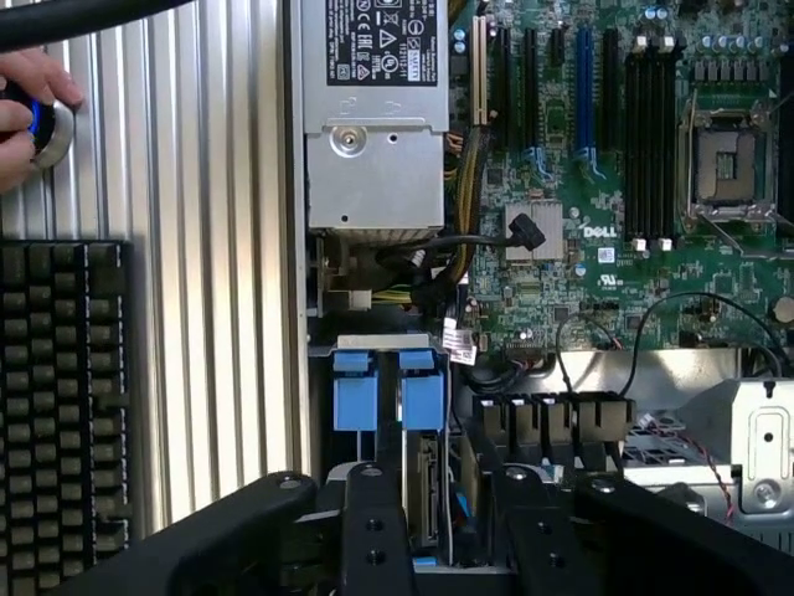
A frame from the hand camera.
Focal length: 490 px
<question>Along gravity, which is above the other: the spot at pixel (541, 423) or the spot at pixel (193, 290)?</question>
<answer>It's the spot at pixel (541, 423).</answer>
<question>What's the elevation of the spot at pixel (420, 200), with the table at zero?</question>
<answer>It's 16.8 centimeters up.</answer>
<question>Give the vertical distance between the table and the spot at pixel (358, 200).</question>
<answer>It's 16.9 centimeters up.</answer>
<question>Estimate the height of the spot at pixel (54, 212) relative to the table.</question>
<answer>Its height is 0.0 centimeters.</answer>
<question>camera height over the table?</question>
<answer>The camera is at 39.7 centimeters.</answer>
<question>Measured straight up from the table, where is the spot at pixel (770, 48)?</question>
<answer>Its height is 1.6 centimeters.</answer>
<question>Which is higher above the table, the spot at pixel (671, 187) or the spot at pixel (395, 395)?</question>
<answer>The spot at pixel (395, 395) is higher.</answer>
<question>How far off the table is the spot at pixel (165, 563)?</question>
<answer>Its height is 32.3 centimeters.</answer>
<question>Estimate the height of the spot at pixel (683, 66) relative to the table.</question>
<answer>Its height is 1.8 centimeters.</answer>
